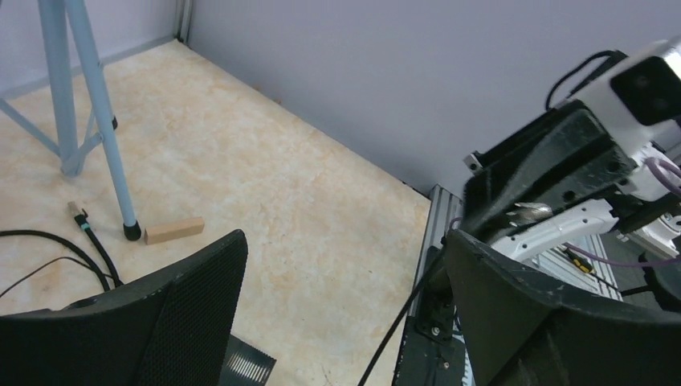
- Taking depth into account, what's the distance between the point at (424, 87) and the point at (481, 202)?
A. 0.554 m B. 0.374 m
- A.
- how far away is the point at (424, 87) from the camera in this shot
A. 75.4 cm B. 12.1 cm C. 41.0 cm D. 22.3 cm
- A.
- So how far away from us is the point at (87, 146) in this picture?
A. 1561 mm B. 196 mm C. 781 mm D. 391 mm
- D.
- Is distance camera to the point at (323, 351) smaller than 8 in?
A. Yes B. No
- B.
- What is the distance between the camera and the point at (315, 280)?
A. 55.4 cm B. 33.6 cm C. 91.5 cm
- A.
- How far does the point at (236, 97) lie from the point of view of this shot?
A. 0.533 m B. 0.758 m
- B.
